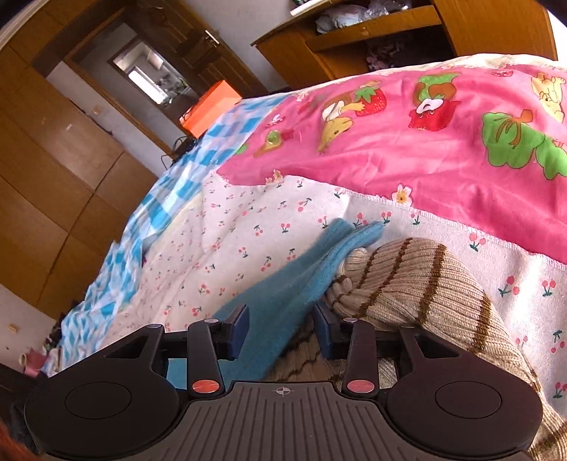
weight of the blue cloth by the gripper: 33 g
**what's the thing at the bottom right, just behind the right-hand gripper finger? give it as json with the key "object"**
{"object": "striped knit fabric"}

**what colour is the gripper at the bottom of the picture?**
the gripper is black.

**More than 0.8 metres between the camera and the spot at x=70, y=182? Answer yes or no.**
yes

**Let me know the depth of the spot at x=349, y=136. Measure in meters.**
0.28 metres

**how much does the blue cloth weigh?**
33 g

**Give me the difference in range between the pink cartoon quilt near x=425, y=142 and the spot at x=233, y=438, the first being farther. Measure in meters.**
0.17 metres

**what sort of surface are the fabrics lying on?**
a bed with patterned bedding

